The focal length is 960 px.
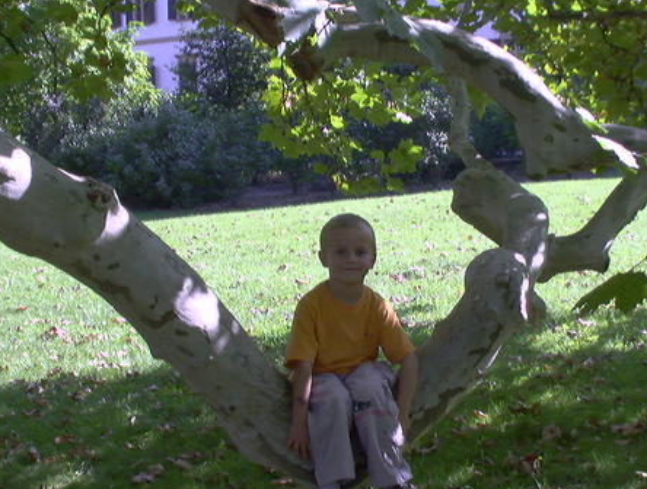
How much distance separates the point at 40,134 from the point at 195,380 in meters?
22.7

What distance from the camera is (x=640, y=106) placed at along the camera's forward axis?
5.68 m

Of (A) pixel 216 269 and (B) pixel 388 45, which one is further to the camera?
(A) pixel 216 269

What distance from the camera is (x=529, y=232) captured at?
3.64 meters

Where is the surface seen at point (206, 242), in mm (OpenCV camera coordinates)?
(-1749, -31, 14561)

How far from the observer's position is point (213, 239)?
48.8 feet

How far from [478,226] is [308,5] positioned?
2.27 meters

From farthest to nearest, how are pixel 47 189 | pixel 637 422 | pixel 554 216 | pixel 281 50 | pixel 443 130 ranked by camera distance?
pixel 443 130, pixel 554 216, pixel 637 422, pixel 47 189, pixel 281 50

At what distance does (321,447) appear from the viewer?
11.0ft

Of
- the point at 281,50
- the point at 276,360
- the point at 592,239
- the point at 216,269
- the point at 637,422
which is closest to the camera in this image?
the point at 281,50

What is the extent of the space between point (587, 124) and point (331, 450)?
148cm

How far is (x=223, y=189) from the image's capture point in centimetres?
2165

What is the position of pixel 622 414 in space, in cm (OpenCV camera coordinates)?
(180, 102, 568)

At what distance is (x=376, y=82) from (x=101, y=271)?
454cm

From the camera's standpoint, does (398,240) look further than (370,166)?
No

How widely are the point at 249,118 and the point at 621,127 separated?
20067 millimetres

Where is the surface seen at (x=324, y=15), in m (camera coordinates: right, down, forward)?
(0.00, -0.50, 2.11)

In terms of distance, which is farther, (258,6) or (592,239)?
(592,239)

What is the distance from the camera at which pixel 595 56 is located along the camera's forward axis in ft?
19.1

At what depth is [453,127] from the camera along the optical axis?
513cm

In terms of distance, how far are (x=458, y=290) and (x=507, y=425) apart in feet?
13.0

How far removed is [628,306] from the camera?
213cm

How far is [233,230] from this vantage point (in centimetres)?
1577
